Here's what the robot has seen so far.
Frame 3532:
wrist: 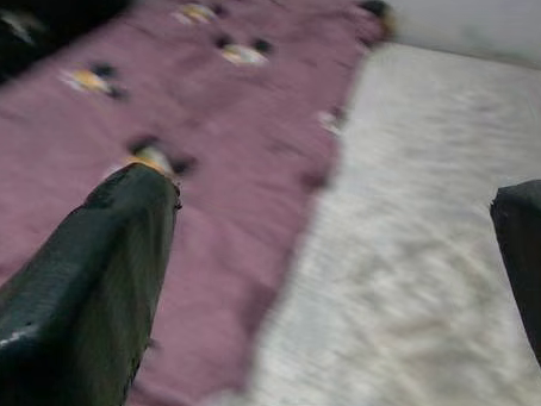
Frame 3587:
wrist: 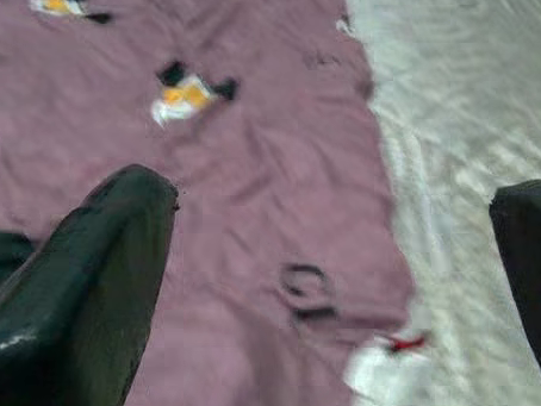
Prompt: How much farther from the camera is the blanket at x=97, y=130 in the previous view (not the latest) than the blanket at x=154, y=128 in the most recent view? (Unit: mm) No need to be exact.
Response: 212 mm

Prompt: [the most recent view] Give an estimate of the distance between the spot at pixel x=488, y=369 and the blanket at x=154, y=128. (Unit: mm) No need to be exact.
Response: Roughly 443 mm

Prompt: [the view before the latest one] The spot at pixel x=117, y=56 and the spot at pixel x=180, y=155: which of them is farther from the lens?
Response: The spot at pixel x=117, y=56

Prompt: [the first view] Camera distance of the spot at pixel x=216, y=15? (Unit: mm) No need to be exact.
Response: Roughly 1170 mm

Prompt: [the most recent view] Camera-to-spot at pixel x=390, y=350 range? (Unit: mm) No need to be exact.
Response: Roughly 392 mm

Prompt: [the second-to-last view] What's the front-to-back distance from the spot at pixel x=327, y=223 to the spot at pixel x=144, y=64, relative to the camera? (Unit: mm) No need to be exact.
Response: Roughly 321 mm

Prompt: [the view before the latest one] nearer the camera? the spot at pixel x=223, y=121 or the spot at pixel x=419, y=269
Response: The spot at pixel x=419, y=269

